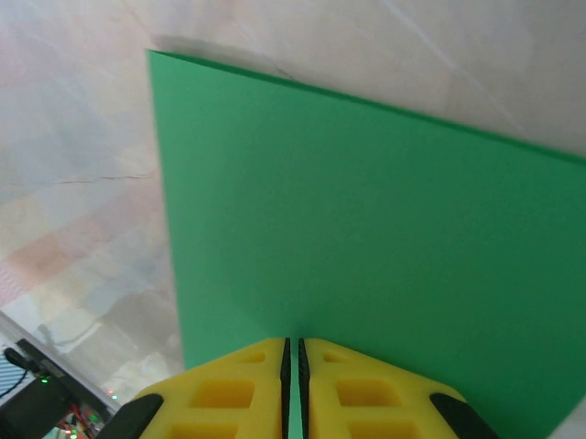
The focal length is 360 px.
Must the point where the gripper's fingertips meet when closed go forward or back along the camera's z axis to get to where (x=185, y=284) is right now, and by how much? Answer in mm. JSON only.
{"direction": "forward", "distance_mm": 26}

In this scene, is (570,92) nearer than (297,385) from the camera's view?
Yes

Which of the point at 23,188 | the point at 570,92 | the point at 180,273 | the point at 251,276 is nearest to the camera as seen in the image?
the point at 570,92

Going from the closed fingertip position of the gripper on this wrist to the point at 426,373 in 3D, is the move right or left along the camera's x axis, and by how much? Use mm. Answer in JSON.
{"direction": "right", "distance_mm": 27}

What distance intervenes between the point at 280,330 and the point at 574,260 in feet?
0.218

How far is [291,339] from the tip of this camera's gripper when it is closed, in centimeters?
0.4

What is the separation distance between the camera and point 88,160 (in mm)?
126

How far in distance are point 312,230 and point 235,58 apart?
0.124 feet

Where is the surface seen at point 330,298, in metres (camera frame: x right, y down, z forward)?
(0.009, 0.017, 0.080)

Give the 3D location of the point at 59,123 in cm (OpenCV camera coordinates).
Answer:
(-8.0, -3.4, 12.4)

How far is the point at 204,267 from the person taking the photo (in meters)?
0.107

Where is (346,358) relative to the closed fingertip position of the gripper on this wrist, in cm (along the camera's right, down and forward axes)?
(1.1, -0.6, -1.6)

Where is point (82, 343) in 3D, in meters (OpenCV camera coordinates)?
(-0.168, 0.100, 0.290)

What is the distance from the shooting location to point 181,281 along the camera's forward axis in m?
0.119

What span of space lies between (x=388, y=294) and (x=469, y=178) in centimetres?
2.8

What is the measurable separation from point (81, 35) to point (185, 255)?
0.215 feet

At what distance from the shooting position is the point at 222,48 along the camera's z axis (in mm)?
71

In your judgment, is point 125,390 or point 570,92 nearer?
point 570,92

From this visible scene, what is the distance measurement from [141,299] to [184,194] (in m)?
0.091

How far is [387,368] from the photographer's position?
71mm

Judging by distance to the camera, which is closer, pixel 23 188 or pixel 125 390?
pixel 23 188

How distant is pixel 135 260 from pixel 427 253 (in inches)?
4.80

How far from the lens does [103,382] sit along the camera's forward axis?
0.332 meters

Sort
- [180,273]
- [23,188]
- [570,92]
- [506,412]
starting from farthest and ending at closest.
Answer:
[23,188], [180,273], [506,412], [570,92]

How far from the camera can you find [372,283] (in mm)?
72

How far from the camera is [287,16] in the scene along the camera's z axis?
61 millimetres

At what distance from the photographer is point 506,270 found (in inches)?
2.22
